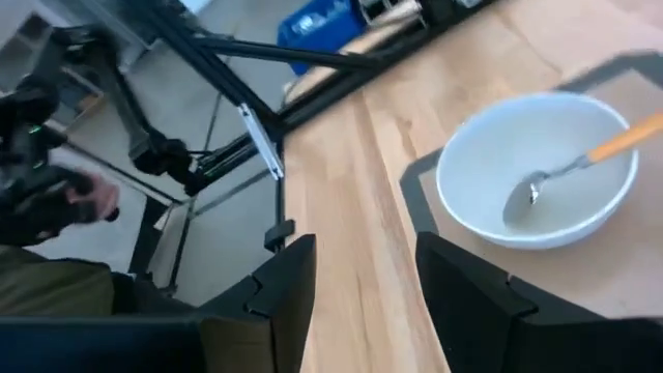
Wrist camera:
Going 94 millimetres along the direction the fingers point: short of the spoon still? (yes/no)

yes

Going 96 millimetres along the direction the fingers point: short of the white bowl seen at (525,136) still? (yes/no)

yes

